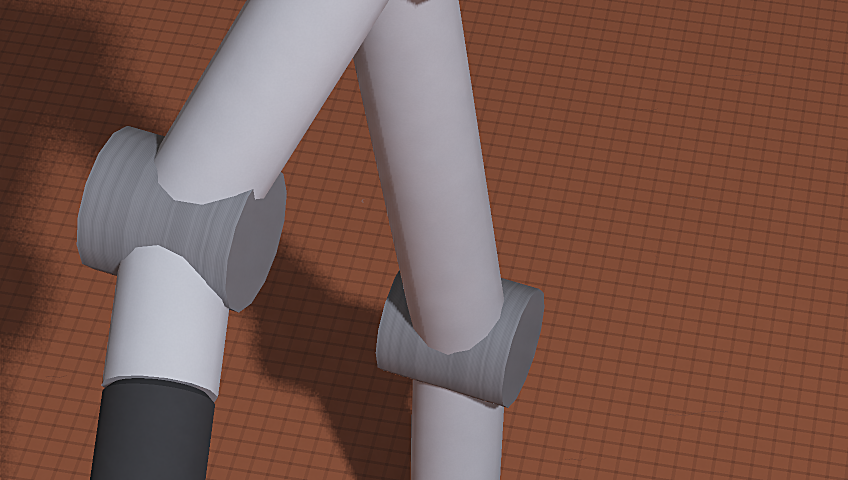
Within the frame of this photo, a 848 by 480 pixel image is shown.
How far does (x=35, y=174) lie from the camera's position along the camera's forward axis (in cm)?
164.1

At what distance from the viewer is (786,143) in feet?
5.489

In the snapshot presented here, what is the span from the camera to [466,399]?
1290mm

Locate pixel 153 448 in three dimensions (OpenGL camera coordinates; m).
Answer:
(-0.101, -0.078, -1.017)

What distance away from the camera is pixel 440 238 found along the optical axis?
45.90 inches

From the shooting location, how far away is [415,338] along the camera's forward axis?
4.152 feet

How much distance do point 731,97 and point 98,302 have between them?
1.387 feet

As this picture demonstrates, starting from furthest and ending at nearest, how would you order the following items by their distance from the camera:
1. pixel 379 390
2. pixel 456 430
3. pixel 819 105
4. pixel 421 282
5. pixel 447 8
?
pixel 819 105 > pixel 379 390 > pixel 456 430 > pixel 421 282 > pixel 447 8

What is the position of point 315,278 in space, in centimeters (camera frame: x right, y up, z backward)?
(-6.3, -2.2, -158.2)

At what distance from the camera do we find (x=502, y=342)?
49.38 inches

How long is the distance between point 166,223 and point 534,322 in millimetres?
296

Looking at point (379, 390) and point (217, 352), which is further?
point (379, 390)

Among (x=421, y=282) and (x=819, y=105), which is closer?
(x=421, y=282)

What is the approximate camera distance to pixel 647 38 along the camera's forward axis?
1.743 metres

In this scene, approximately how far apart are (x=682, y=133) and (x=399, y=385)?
27.5 cm

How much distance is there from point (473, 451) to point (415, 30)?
34.5 centimetres

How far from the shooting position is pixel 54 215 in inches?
63.63

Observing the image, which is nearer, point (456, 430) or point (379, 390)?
point (456, 430)

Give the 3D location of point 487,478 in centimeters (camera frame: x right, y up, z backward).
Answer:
(3.1, -11.7, -134.0)

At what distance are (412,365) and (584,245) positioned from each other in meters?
0.351

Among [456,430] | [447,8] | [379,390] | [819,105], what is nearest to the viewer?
[447,8]

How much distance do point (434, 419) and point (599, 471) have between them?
20.0 centimetres

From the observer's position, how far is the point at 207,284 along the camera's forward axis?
1041 mm
